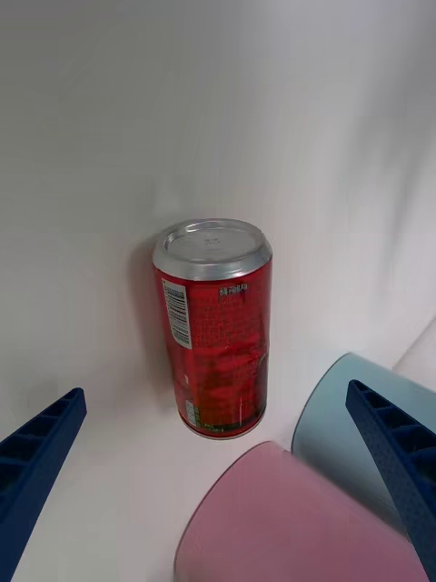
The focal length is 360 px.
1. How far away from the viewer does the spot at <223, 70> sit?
Its depth is about 15.7 cm.
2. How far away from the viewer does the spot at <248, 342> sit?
Its depth is about 15.7 cm.
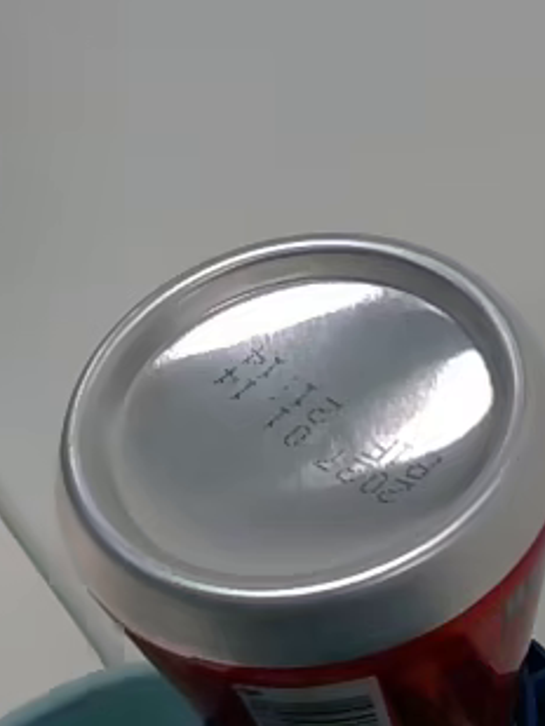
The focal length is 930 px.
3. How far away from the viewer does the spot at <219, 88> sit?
Its depth is about 40.6 cm.
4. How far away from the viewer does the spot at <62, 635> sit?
Its depth is about 55.4 cm.
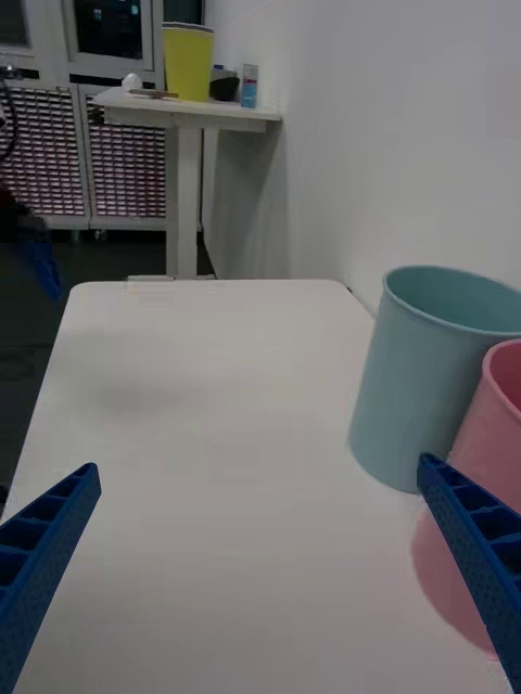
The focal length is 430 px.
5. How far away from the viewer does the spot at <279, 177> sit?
Its depth is about 146.3 cm.
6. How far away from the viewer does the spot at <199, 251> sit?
Its depth is about 336.0 cm.
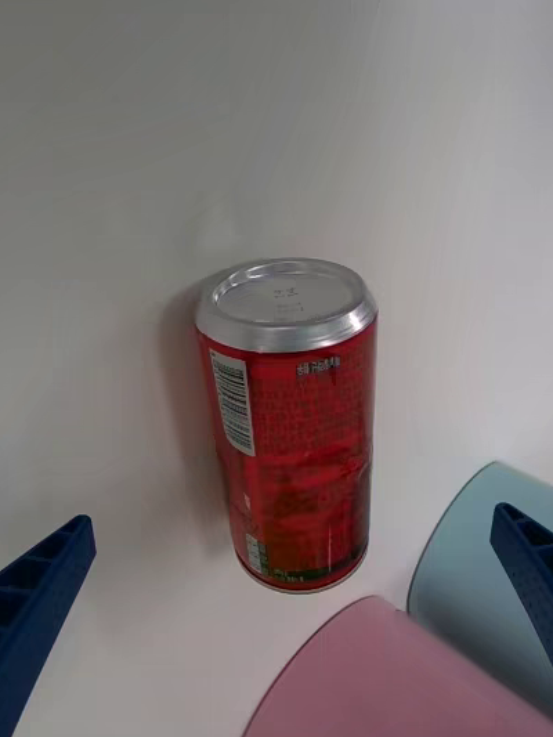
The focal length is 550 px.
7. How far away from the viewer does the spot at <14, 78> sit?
Its depth is about 11.2 cm.
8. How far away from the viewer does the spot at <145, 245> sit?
Its depth is about 14.7 cm.
